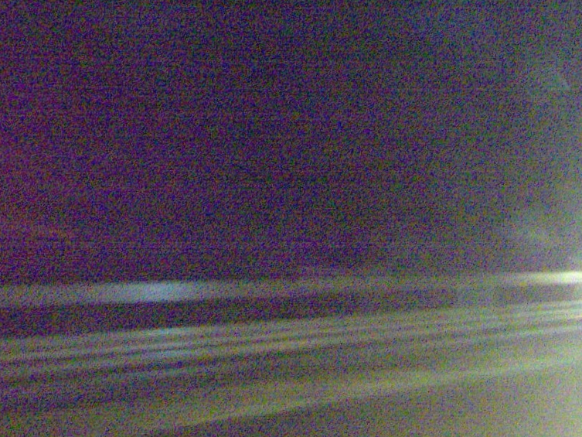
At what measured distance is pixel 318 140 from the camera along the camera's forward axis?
14.4 m

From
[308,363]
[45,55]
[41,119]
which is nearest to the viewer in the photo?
[308,363]

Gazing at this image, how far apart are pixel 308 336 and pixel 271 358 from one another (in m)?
0.45

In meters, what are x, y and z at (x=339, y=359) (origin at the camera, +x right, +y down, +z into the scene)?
(0.58, 1.57, 8.82)

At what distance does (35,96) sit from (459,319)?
7.30m

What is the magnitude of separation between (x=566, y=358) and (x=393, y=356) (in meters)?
2.43

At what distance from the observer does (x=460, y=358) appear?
9.20 metres

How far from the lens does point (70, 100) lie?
12.9 metres

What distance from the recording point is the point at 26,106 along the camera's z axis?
1280 centimetres

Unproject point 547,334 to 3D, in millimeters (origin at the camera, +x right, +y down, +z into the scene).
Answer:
(4008, 1736, 11527)

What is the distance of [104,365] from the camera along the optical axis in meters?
6.83

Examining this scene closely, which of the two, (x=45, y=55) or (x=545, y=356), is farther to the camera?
(x=45, y=55)

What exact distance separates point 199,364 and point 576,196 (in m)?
14.0

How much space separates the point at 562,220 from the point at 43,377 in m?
12.5

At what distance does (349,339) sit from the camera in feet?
27.4

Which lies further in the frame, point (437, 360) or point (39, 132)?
point (39, 132)

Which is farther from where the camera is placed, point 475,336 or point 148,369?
point 475,336

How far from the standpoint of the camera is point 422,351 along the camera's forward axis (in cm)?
977

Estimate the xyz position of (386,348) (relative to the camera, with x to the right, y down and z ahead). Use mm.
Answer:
(1167, 1504, 9090)

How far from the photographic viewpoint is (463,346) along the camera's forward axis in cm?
1040

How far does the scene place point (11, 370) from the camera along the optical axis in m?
6.39

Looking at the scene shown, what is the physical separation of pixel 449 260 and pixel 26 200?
8436 mm

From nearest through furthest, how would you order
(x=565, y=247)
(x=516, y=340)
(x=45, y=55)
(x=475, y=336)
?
(x=475, y=336) → (x=516, y=340) → (x=45, y=55) → (x=565, y=247)
